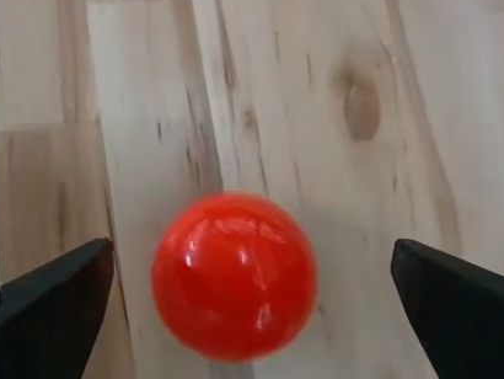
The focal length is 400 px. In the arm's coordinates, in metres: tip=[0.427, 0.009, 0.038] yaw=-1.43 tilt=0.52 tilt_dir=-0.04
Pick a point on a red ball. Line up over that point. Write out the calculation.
Red ball: at (235, 265)
Where the gripper would land: (255, 260)
Gap right in the picture ≈ -0.006 m
Gap up in the picture ≈ -0.002 m
Picture right, in the arm's axes = (cos(yaw), sin(yaw)) = (cos(-1.43), sin(-1.43)) = (0.140, -0.990)
Picture up, in the arm's axes = (-sin(yaw), cos(yaw)) = (0.990, 0.140)
Move = gap right · picture right + gap up · picture up = -0.006 · (0.140, -0.990) + (-0.002) · (0.990, 0.140) = (-0.003, 0.006) m
Goal = tip + move = (0.427, 0.009) + (-0.003, 0.006) = (0.424, 0.015) m
Length of the move = √((-0.003)² + 0.006²) = 0.007 m
Lined up to begin with (within 0.02 m)? 0.007 < 0.02, so yes
